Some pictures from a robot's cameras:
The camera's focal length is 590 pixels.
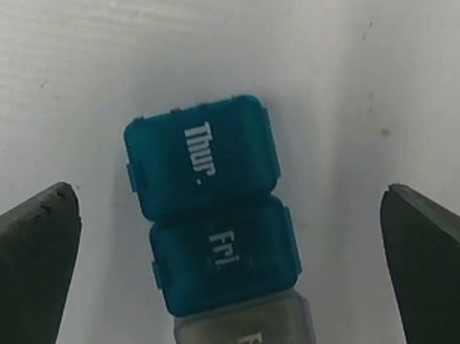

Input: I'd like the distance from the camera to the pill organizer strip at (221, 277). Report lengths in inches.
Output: 6.5 inches
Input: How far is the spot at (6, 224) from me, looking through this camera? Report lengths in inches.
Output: 4.5 inches
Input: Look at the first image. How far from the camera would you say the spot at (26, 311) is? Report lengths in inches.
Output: 4.5 inches
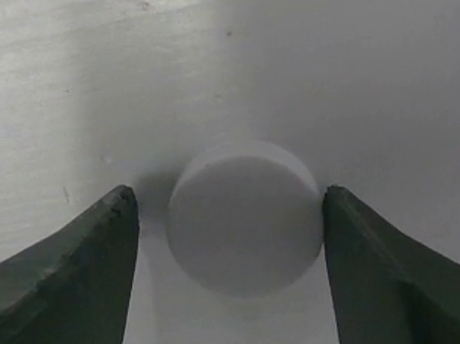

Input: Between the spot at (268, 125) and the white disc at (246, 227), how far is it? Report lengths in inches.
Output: 1.0 inches
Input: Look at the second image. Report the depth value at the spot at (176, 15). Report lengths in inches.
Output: 5.4 inches
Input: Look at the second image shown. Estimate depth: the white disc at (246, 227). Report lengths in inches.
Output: 5.7 inches
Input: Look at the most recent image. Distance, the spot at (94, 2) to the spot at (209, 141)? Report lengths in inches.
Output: 1.7 inches
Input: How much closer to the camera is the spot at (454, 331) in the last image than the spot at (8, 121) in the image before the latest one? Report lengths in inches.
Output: 4.3 inches
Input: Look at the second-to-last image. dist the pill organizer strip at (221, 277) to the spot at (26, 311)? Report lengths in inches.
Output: 2.5 inches
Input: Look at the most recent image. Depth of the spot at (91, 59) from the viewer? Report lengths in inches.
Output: 5.6 inches
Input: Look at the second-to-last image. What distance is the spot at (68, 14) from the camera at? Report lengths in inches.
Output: 6.7 inches
